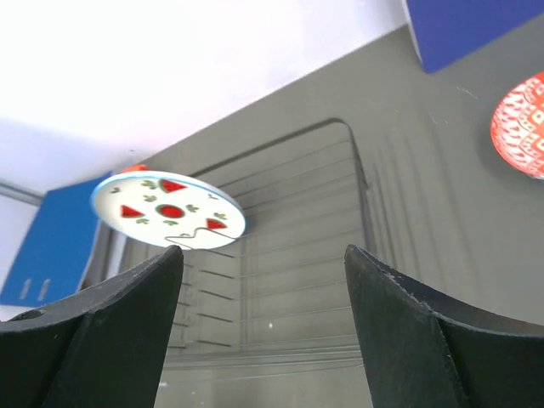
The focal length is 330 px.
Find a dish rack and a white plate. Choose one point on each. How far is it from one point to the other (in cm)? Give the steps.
Dish rack: at (265, 309), depth ≈ 45.4 cm
White plate: at (163, 208), depth ≈ 45.7 cm
Offset in the image plane ≈ 19.7 cm
Depth offset = 45.7 - 45.4 = 0.3 cm
Distance = √(offset in the image plane² + depth offset²) = √(19.7² + 0.3²) = 19.7 cm
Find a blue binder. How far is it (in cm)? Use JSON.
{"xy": [450, 29], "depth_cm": 39.3}
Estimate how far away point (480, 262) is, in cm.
34.0
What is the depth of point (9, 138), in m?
0.677
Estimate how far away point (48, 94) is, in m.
0.584
